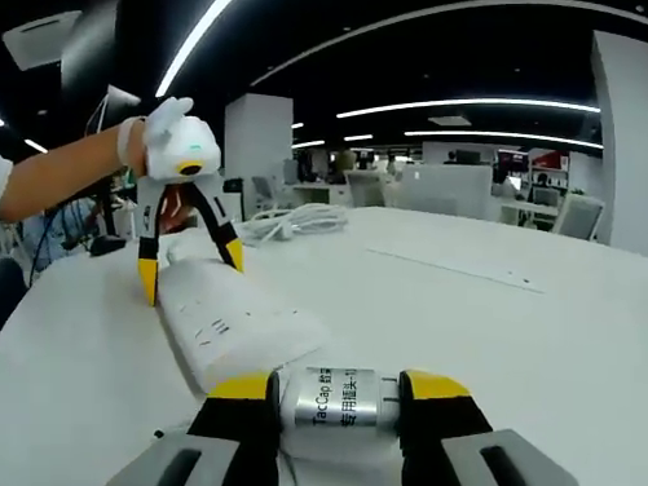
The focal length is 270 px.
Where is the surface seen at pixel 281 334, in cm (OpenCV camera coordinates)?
(-2.8, 5.7, 16.5)

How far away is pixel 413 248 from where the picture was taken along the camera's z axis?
0.451 meters

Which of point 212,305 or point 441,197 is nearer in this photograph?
point 212,305

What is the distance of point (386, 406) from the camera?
88 millimetres

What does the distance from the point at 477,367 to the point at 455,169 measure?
41.97 inches

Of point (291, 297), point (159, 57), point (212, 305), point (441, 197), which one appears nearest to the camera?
point (212, 305)

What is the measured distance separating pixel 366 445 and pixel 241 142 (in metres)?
4.363

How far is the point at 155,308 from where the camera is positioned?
0.240 m

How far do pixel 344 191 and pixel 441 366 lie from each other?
2.917 metres

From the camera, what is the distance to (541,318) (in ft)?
0.629

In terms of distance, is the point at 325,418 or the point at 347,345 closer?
the point at 325,418

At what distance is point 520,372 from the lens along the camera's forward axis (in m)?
0.132

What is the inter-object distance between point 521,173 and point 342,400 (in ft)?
15.844

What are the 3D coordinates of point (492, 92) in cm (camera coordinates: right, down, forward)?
(267.9, -252.8, 334.3)

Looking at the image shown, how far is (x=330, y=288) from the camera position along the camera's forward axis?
29.2 centimetres

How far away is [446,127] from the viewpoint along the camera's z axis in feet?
14.746

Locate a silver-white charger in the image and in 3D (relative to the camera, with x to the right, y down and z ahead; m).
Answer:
(339,406), at (0.005, 0.059, 0.086)

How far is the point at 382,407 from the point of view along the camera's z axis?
88 millimetres

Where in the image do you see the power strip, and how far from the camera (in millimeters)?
(237, 331), 153 millimeters
